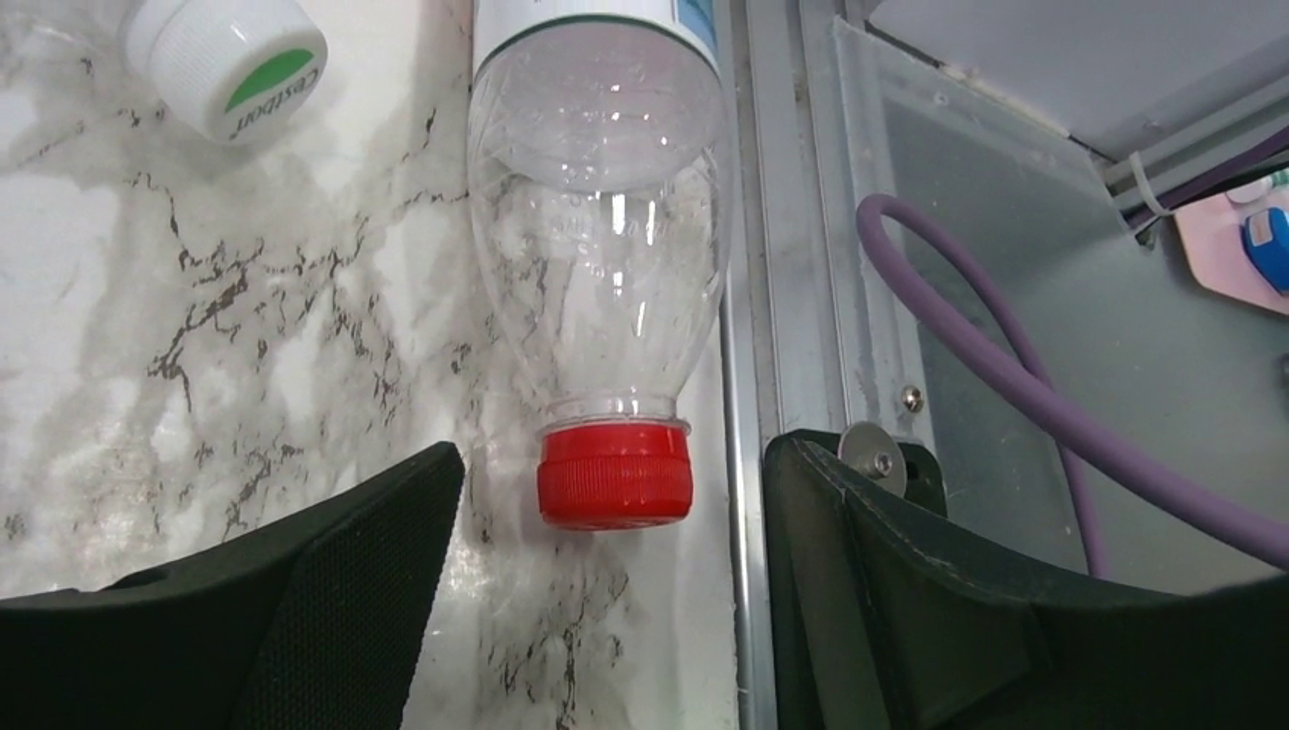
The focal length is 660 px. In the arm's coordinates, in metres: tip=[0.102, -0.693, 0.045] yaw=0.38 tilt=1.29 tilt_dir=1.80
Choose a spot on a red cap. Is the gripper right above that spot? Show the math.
Red cap: at (614, 475)
Spot straight below the gripper: (618, 455)
Gap right in the image ≈ -0.010 m
Gap up in the image ≈ -0.009 m
Image right, in the arm's axes = (cos(yaw), sin(yaw)) = (cos(0.38), sin(0.38)) = (0.929, 0.371)
Image up, in the arm's axes = (-sin(yaw), cos(yaw)) = (-0.371, 0.929)
Move = gap right × image right + gap up × image up = -0.010 × (0.929, 0.371) + (-0.009) × (-0.371, 0.929) = (-0.006, -0.012) m
Goal = tip + move = (0.102, -0.693) + (-0.006, -0.012) = (0.096, -0.705) m
Distance to move = √((-0.006)² + (-0.012)²) = 0.013 m
Lined up (within 0.02 m)? 0.013 < 0.02, so yes
